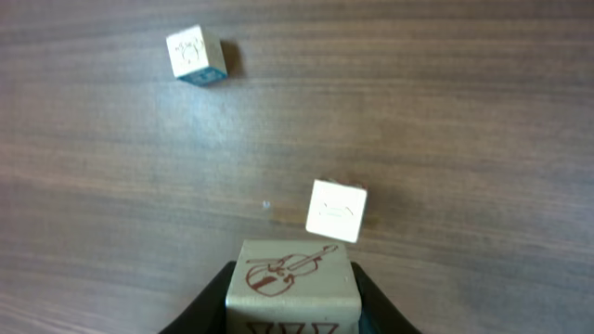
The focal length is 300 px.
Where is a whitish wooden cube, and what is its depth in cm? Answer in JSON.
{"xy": [293, 296], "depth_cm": 7.2}
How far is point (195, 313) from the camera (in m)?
0.062
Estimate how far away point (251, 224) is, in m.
0.245
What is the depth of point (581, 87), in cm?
19.0
